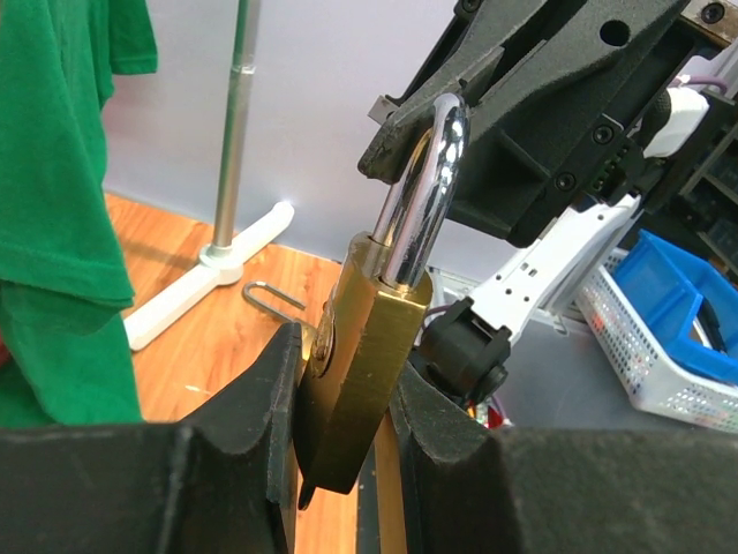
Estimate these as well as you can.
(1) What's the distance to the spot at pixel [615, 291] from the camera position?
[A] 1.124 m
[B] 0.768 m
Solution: B
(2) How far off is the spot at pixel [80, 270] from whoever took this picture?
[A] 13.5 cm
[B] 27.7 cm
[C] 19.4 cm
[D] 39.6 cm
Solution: B
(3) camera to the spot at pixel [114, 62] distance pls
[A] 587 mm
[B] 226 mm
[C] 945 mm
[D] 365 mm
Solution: A
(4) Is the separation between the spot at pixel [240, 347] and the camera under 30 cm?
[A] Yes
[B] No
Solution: B
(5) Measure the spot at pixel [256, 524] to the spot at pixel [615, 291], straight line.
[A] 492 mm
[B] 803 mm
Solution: B
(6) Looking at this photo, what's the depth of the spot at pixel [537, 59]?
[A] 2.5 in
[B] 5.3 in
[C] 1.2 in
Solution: B
